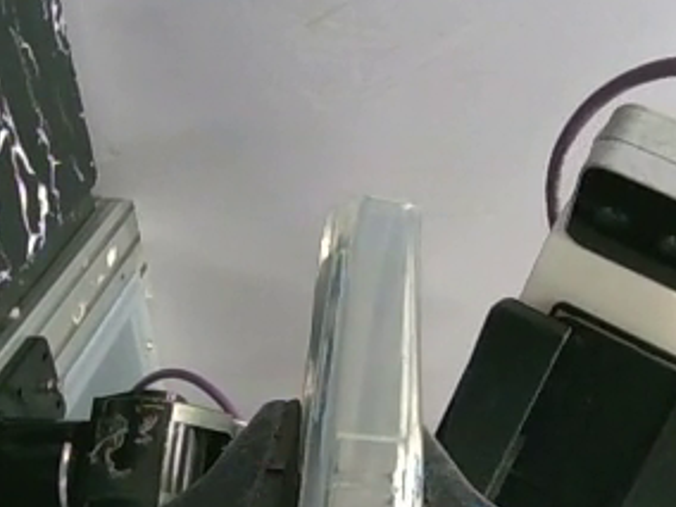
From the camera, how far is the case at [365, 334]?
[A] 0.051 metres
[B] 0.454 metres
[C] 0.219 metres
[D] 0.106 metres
[D]
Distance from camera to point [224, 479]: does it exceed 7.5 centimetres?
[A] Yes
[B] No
[A]
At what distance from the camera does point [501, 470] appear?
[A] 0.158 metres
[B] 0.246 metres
[B]
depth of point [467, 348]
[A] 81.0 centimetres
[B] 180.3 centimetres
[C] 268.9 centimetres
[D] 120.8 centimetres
[A]
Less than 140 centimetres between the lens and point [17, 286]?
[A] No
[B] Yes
[B]
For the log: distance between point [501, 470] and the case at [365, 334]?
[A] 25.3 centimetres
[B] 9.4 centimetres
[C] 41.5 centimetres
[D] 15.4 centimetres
[D]
